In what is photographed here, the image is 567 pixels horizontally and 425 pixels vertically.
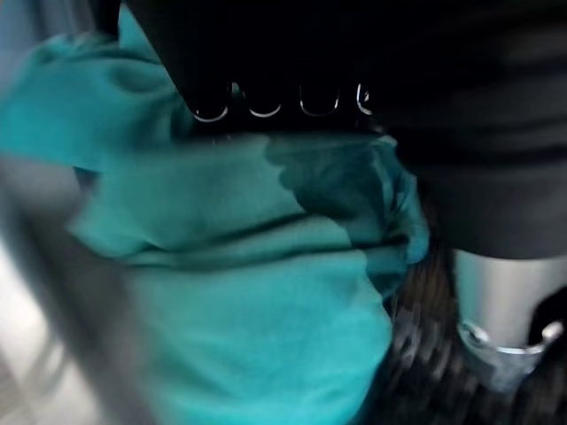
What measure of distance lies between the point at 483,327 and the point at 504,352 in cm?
1.9

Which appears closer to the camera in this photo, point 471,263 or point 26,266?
point 471,263

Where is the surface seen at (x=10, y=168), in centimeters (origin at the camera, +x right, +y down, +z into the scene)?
(-15.6, -3.4, 15.4)

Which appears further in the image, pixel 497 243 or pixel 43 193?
pixel 43 193

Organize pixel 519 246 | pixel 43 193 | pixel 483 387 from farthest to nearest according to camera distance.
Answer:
pixel 43 193 > pixel 483 387 > pixel 519 246

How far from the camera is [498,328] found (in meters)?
0.089

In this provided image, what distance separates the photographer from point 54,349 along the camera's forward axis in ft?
0.407

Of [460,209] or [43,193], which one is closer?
[460,209]

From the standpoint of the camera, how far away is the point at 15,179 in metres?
0.156

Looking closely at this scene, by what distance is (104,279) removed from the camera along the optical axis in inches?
5.49

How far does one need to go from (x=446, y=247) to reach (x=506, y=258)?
0.015 metres

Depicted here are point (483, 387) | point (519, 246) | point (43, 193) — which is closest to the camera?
point (519, 246)

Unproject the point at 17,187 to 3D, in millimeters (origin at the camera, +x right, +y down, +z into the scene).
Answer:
(-155, -24, 157)

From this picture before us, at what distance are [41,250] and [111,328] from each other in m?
0.065

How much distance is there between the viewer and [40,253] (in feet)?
0.488

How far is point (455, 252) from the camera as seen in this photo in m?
0.081

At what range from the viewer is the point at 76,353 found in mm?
96

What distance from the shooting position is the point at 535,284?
0.070 m

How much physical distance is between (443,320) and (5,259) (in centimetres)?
20.4

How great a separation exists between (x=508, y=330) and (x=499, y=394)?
3.9cm

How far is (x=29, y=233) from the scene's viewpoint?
0.514ft

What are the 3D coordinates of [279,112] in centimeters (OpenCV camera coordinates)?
(-0.3, -3.6, 8.4)
